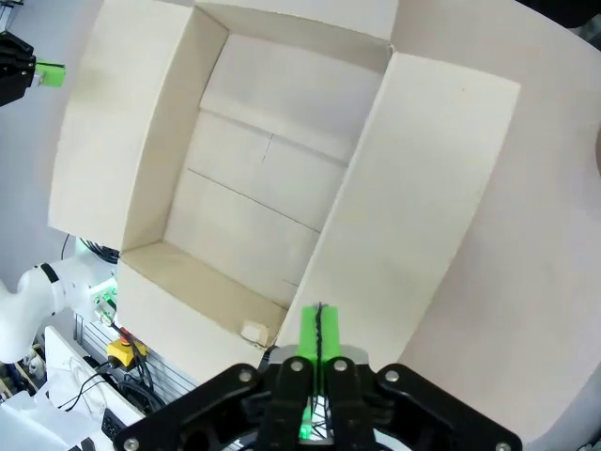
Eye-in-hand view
### Distance of point column 531, row 87 from camera < 75 cm? Reply YES or NO.
YES

### Distance, point column 108, row 380 to point column 77, row 427 in cm? Reply in plain English.
18.6 cm

### In this picture, how far from the camera is point column 77, row 427 in cm? Reply in plain English.
Its depth is about 65.8 cm.

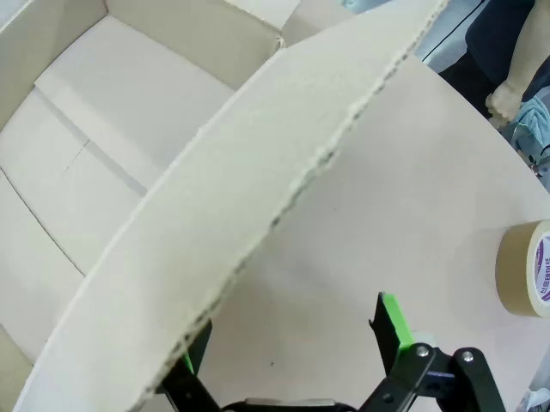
### Distance of point column 348, row 181 from camera < 10 cm? Reply YES or NO.
NO

### Distance, point column 425, row 216 to point column 53, row 47 in cm? Reply in plain English.
44.2 cm

### In this picture, how far from the camera is point column 425, row 216 in cm? Reply in plain English.
Its depth is about 27.9 cm.

